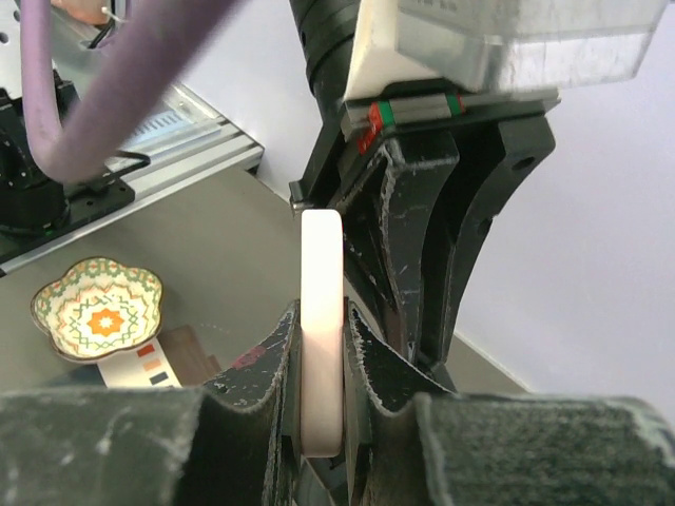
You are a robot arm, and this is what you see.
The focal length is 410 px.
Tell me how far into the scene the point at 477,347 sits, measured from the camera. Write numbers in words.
Fifty-nine centimetres.

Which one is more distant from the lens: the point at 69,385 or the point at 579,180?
The point at 579,180.

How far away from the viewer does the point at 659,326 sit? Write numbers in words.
Forty-four centimetres.

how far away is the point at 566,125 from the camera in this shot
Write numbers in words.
Forty centimetres.

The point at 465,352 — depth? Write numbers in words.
Fifty-one centimetres.

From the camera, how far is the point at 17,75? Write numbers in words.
Twenty-nine centimetres.

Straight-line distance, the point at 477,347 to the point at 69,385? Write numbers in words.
Forty-nine centimetres.

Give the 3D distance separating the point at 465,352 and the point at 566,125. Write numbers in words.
Twenty-eight centimetres.

